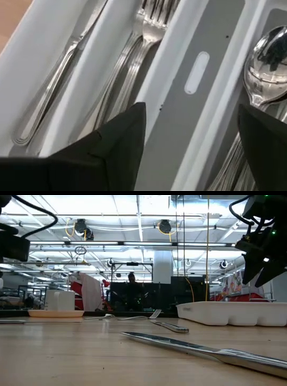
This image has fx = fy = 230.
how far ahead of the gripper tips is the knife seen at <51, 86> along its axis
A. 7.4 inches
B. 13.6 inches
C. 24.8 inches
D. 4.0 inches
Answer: D
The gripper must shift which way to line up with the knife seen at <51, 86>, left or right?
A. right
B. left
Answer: B
